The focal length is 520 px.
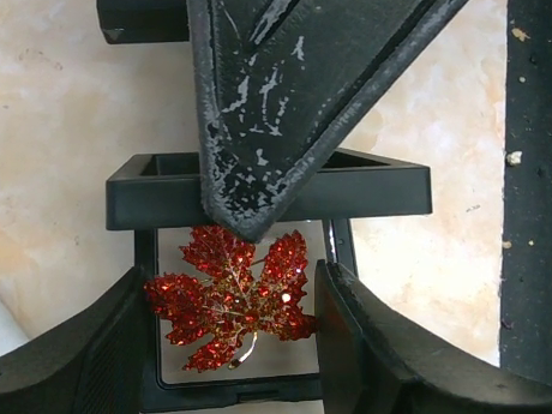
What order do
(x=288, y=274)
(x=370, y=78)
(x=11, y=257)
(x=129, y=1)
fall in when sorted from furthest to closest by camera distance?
(x=129, y=1) → (x=11, y=257) → (x=288, y=274) → (x=370, y=78)

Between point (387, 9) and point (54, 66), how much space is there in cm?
15.9

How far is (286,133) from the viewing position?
0.096 metres

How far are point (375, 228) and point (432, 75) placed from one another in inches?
2.97

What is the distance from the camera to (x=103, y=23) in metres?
0.200

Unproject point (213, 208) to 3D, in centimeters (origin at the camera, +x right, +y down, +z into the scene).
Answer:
(-1.2, 0.0, 9.9)

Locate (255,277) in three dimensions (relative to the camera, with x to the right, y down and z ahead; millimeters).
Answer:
(-6, 20, 149)

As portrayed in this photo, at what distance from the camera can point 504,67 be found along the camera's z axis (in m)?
0.227

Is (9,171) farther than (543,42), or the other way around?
(543,42)

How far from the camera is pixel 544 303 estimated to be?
0.201 metres

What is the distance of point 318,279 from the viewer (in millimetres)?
138

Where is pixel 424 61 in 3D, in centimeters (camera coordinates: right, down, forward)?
(6.2, -6.2, 22.4)

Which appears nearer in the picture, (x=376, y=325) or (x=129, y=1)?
(x=376, y=325)

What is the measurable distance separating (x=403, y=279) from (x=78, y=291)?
0.113 metres

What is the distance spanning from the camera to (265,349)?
0.550 feet

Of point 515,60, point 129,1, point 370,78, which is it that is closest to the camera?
point 370,78

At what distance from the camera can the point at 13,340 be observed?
0.156 metres

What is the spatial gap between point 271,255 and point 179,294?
0.033m

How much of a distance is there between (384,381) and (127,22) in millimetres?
175

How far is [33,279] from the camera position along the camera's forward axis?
0.565 ft

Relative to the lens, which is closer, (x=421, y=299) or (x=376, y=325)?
(x=376, y=325)

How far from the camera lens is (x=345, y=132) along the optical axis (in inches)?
3.75

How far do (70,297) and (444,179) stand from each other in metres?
0.144
